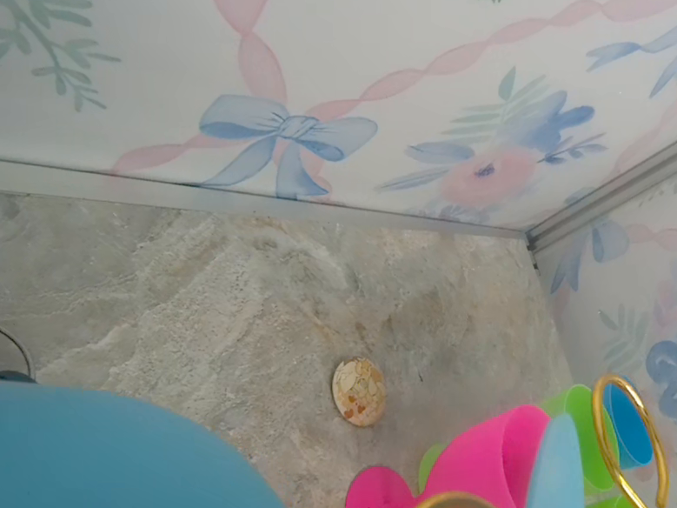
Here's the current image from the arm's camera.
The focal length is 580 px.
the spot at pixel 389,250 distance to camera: 24.9 inches
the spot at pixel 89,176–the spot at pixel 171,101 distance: 3.1 inches
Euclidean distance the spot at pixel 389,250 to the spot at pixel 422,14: 10.3 inches
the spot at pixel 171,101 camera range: 17.7 inches
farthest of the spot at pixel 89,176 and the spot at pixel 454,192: the spot at pixel 454,192
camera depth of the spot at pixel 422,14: 16.6 inches
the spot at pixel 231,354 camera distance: 18.7 inches
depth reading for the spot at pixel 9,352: 15.6 inches
